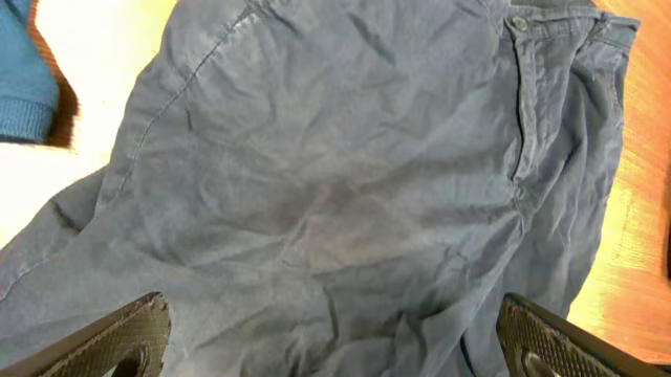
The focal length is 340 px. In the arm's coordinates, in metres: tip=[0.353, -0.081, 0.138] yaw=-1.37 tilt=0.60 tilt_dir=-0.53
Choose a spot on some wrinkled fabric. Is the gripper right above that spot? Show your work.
Wrinkled fabric: at (352, 183)
Going straight down, the gripper lands at: (243, 233)
Gap right in the image ≈ 0.082 m
Gap up in the image ≈ 0.034 m
Image right, in the arm's axes = (cos(yaw), sin(yaw)) = (cos(-1.37), sin(-1.37)) = (0.199, -0.980)
Image up, in the arm's axes = (-sin(yaw), cos(yaw)) = (0.980, 0.199)
Move = gap right × image right + gap up × image up = 0.082 × (0.199, -0.980) + 0.034 × (0.980, 0.199) = (0.050, -0.074) m
Target = tip + move = (0.353, -0.081) + (0.050, -0.074) = (0.403, -0.155) m
Distance to move = √(0.050² + (-0.074)²) = 0.089 m
Lined up (within 0.02 m)? 0.089 ≥ 0.02, so no
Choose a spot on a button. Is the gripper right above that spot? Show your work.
Button: at (520, 24)
Going straight down, the gripper lands at: (243, 233)
Gap right in the image ≈ 0.265 m
Gap up in the image ≈ 0.195 m
Image right, in the arm's axes = (cos(yaw), sin(yaw)) = (cos(-1.37), sin(-1.37)) = (0.199, -0.980)
Image up, in the arm's axes = (-sin(yaw), cos(yaw)) = (0.980, 0.199)
Move = gap right × image right + gap up × image up = 0.265 × (0.199, -0.980) + 0.195 × (0.980, 0.199) = (0.244, -0.221) m
Target = tip + move = (0.353, -0.081) + (0.244, -0.221) = (0.597, -0.302) m
Distance to move = √(0.244² + (-0.221)²) = 0.329 m
Lined up (within 0.02 m)? 0.329 ≥ 0.02, so no
